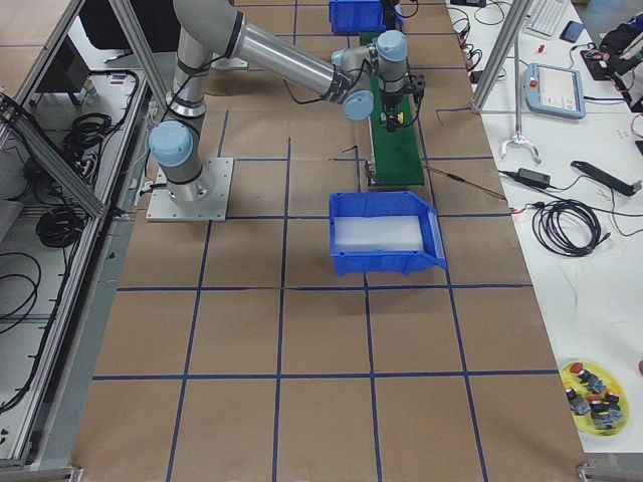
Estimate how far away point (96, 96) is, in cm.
242.7
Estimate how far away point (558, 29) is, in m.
1.781
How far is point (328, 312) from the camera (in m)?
1.027
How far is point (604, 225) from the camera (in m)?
1.229
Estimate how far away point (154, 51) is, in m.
1.209
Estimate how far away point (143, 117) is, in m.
2.494
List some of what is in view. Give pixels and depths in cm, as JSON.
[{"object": "blue phone case", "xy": [573, 29], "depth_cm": 185.5}, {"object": "teach pendant tablet", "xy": [550, 89], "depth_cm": 152.7}, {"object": "white keyboard", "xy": [544, 20], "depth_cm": 177.0}, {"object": "black flat bar tool", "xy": [590, 171], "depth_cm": 134.5}, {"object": "white foam pad right bin", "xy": [359, 233], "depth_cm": 111.6}, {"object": "coiled black cable", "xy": [564, 227], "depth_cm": 123.1}]
